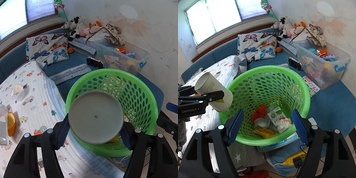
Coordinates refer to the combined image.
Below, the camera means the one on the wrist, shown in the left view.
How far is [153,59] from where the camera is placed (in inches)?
21.73

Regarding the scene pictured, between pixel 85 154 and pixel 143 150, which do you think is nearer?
pixel 143 150

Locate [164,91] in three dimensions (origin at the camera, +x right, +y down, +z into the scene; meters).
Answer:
(0.728, 0.013, 0.578)

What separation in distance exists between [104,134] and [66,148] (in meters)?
0.131

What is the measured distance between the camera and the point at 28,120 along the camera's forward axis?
0.182 metres

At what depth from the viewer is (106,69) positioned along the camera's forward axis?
28.6 cm

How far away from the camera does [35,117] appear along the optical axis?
0.189 metres

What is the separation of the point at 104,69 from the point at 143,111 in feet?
0.674

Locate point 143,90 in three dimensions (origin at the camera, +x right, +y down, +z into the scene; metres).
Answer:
(0.186, 0.003, 0.244)

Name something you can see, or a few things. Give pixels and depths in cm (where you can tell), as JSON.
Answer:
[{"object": "clear plastic cup", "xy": [0, 125]}, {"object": "white paper cup", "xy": [95, 117], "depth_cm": 7.3}, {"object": "small jelly cup", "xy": [17, 91]}, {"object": "orange wrapper", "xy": [11, 124]}, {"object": "white printed quilt", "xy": [28, 107], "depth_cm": 21.1}, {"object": "green perforated basket", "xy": [145, 98], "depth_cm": 24.0}]

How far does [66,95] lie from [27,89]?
1.165 ft

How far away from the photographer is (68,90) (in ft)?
2.086

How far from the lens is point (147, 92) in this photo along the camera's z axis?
23.0 cm

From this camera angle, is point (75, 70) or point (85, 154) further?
point (75, 70)

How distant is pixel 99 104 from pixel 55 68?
893 mm

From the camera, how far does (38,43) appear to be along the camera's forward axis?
787mm

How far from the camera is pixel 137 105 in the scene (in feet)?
0.928

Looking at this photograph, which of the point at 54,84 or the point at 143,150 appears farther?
the point at 54,84
